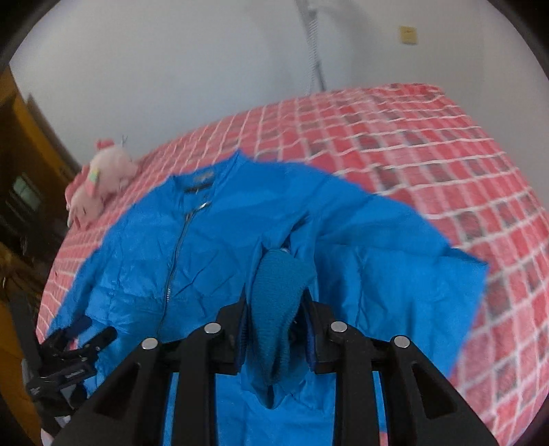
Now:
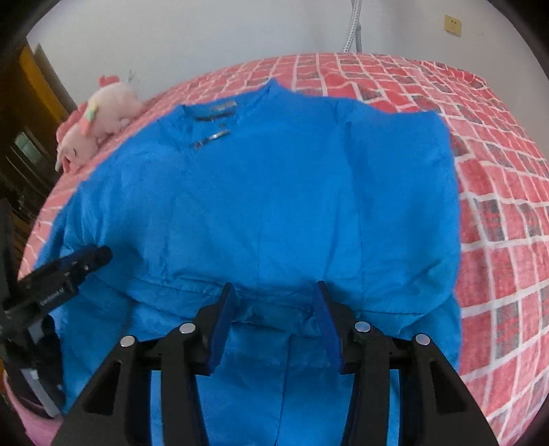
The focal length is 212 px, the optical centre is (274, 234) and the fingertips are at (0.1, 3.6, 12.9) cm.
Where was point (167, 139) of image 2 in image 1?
[164, 209]
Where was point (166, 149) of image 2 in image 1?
[164, 217]
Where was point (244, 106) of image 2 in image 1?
[219, 178]
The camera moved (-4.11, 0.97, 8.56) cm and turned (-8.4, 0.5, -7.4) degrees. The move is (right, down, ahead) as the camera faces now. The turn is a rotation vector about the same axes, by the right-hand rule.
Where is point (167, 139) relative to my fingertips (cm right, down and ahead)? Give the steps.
Same point in image 1: (164, 209)
Lens distortion: too large to triangulate
Estimated depth ≈ 23.4 cm
Right of the camera ≈ -14.2 cm
Down from the camera ≈ -12.5 cm
From the fingertips = (right, down, depth) − fingertips = (-14.2, -12.5, 23.4) − (0.1, 3.6, 12.9) = (-14.3, -16.1, 10.5) cm
Between the fingers? no
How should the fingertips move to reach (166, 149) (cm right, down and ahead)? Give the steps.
Same point in image 1: (164, 217)
Lens distortion: too large to triangulate
Estimated depth ≈ 22.7 cm
Right of the camera ≈ -13.8 cm
Down from the camera ≈ -10.8 cm
From the fingertips = (right, down, depth) − fingertips = (-13.8, -10.8, 22.7) − (0.1, 3.6, 12.9) = (-13.9, -14.4, 9.8) cm
Between the fingers? no
